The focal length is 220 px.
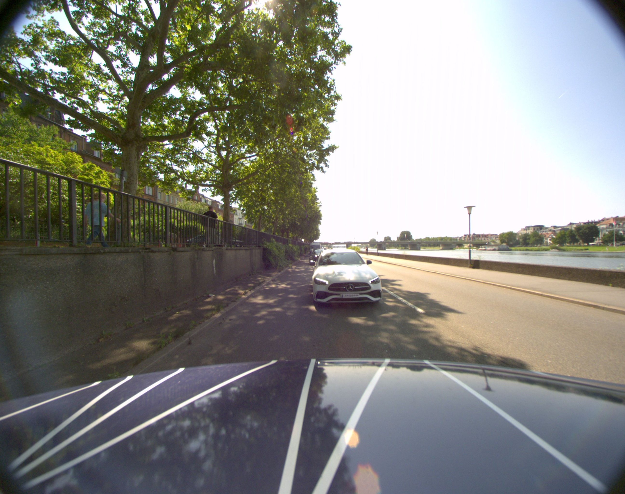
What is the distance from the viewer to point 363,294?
5.66 m

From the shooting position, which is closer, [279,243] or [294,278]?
[294,278]

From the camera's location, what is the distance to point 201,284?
6.40 meters

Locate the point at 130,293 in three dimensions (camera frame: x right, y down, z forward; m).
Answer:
(-3.33, 0.79, 3.98)

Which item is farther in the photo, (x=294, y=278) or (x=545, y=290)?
(x=294, y=278)

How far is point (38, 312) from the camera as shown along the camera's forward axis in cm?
269

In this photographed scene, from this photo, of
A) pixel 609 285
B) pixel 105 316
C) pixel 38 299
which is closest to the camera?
pixel 38 299

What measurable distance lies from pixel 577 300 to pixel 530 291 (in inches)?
47.1

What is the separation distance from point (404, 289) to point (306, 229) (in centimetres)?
3514

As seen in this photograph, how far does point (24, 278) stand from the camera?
8.44 ft

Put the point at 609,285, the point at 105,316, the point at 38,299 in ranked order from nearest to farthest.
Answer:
the point at 38,299
the point at 105,316
the point at 609,285

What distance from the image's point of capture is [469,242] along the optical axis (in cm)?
1377

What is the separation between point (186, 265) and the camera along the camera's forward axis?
5.75 meters

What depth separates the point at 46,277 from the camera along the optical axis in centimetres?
276

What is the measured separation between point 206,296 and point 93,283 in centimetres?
335

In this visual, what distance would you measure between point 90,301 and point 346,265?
6233mm

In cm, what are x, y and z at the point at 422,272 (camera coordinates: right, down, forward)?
(702, 146, 1413)

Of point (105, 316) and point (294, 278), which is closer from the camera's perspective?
point (105, 316)

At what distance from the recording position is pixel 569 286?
27.0ft

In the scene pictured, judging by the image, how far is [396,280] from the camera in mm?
10516

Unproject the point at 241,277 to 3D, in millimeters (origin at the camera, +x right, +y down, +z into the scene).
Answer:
(-3236, 1254, 9805)

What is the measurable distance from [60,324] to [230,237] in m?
6.34

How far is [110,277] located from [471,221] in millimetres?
16992
